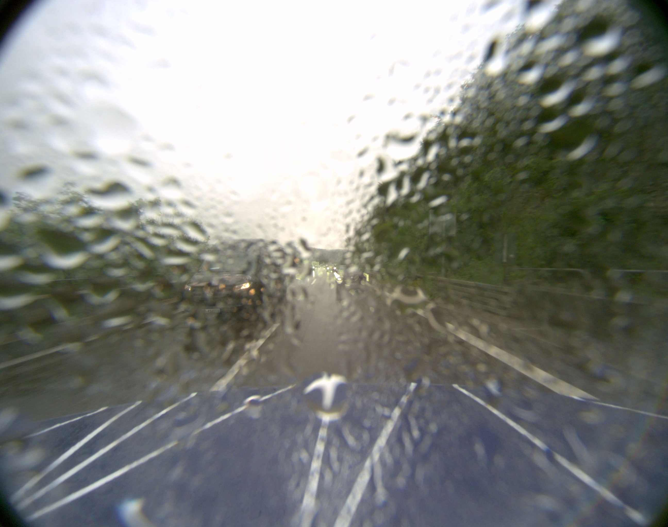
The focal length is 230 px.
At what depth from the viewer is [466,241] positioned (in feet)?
42.5

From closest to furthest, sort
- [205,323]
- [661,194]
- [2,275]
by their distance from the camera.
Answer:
[205,323], [661,194], [2,275]

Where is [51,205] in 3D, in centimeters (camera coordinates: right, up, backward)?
(-1532, 327, -1265)

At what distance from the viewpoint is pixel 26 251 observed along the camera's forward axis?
998 cm

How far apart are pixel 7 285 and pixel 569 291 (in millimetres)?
24309

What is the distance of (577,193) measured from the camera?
8.99m

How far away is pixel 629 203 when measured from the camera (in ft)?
25.7

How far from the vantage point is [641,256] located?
784 cm

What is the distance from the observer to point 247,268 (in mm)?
8316

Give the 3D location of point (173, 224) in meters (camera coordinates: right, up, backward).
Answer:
(-19.61, 5.00, -28.43)

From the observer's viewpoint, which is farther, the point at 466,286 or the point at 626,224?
the point at 626,224

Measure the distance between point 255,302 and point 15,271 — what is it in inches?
540

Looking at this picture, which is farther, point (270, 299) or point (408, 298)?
point (408, 298)

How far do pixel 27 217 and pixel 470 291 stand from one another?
63.9 feet

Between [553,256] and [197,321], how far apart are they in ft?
41.4

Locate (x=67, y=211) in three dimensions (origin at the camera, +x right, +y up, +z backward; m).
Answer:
(-14.54, 2.96, -12.75)

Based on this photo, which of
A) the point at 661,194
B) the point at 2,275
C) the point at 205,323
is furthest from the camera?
the point at 2,275

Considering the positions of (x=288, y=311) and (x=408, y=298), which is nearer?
(x=288, y=311)

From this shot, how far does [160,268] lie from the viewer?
79.9 ft

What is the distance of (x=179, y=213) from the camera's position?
27496mm

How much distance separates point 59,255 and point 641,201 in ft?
83.5

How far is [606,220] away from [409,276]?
715 centimetres

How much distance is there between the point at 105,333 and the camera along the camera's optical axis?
246 inches
